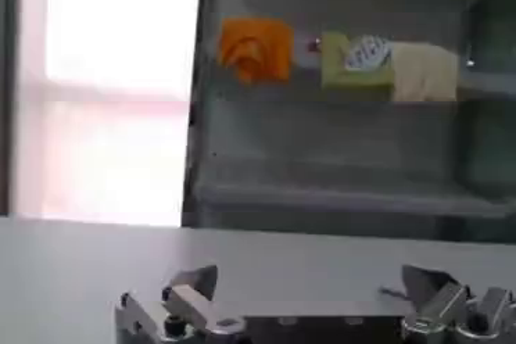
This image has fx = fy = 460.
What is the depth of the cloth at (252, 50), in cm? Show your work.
Actual span ≈ 18.2 cm
Edge pixels: (218, 48), (292, 53)
Span in pixels = √((292 - 218)² + (53 - 48)²) = 74 px
Depth = focal length × actual span / span in pixels = 460 × 18.2 / 74 = 113.1 cm
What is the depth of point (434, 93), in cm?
122.9
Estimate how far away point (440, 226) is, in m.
1.662
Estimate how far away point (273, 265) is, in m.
0.546
